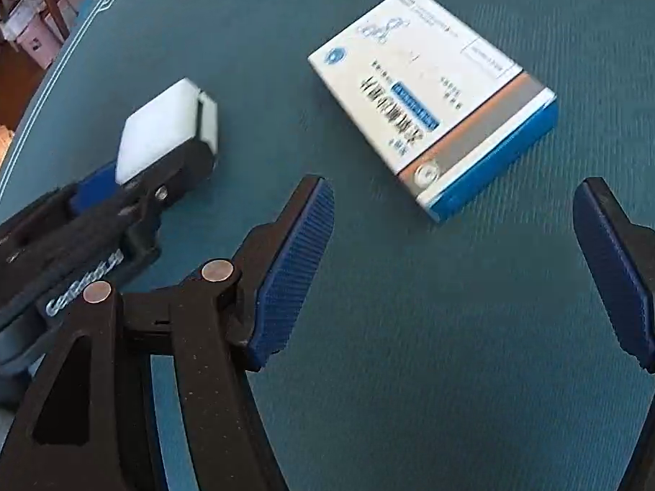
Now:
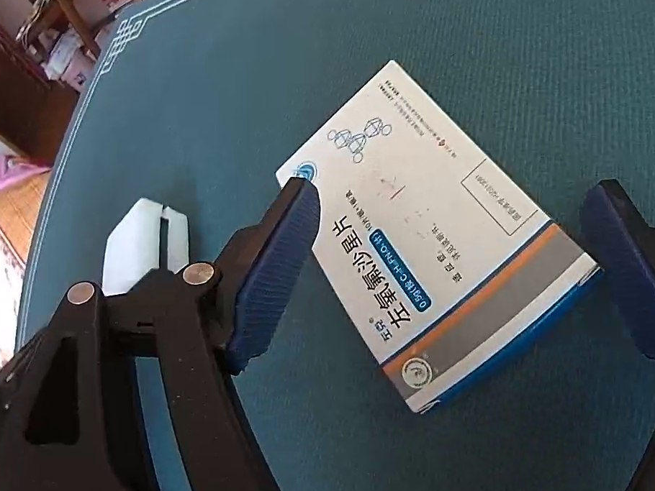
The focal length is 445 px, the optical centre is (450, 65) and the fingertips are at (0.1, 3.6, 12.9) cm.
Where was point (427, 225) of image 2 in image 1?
[437, 77]
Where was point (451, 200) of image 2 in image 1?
[455, 61]
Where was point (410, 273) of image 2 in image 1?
[423, 107]
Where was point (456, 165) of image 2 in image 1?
[458, 41]
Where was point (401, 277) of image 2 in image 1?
[416, 110]
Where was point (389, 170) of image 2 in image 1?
[407, 47]
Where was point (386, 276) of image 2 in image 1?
[404, 110]
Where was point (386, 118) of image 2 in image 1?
[405, 17]
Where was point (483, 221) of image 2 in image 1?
[478, 72]
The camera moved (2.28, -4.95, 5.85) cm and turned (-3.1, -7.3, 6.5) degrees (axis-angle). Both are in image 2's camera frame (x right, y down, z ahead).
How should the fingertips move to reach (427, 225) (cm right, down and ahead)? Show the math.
Match in image 1: (437, 77)
Lens distortion: small
Without the rotation = (437, 77) rotated by (3.1, 7.3, -6.5) degrees = (494, 51)
Shift in y = 51 - 225 = -174 px
Pixels from centre = 51 - 65 = -14 px
Depth = (focal length * move down - pixels from centre * move ahead) / shift = (445 * (-4.95) - (-14) * 5.85) / (-174) = (-2202.75 - (-81.9)) / (-174) = -2120.85 / (-174) = 12.2 cm
Right of the camera ≈ -0.7 cm
Down from the camera ≈ 4.6 cm
From the fingertips = (right, down, depth) - fingertips = (-0.7, 4.6, 12.2) - (0.1, 3.6, 12.9) = (-0.8, 1.0, -0.7) cm
Between the fingers? yes
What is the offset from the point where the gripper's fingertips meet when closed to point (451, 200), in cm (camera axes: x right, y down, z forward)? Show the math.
Match in image 1: (455, 61)
Lens distortion: small
Without the rotation = (455, 61) rotated by (3.1, 7.3, -6.5) degrees = (510, 33)
Shift in y = 33 - 200 = -167 px
Pixels from centre = 33 - 65 = -32 px
Depth = (focal length * move down - pixels from centre * move ahead) / shift = (445 * (-4.95) - (-32) * 5.85) / (-167) = (-2202.75 - (-187.2)) / (-167) = -2015.55 / (-167) = 12.1 cm
Right of the camera = (x - centre x) * depth / focal length = (451 - 450) * 12.1 / 445 = 0.0 cm
Down from the camera = (y - centre y) * depth / focal length = (200 - 65) * 12.1 / 445 = 3.7 cm
From the fingertips = (right, down, depth) - fingertips = (0.0, 3.7, 12.1) - (0.1, 3.6, 12.9) = (-0.1, 0.1, -0.8) cm
Between the fingers? yes
